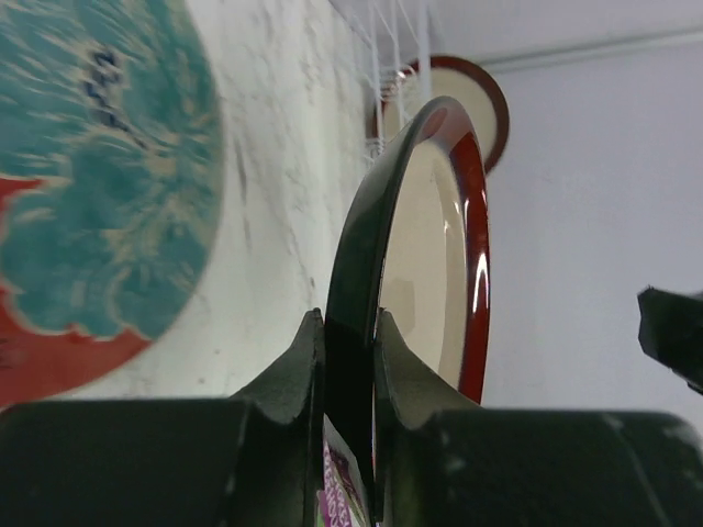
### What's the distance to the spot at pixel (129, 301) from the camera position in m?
0.192 metres

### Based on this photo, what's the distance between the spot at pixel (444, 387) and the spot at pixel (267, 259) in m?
0.287 metres

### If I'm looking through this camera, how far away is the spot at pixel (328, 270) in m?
0.482 metres

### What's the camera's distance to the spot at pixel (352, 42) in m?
0.591 metres

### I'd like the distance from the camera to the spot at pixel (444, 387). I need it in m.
0.082 metres

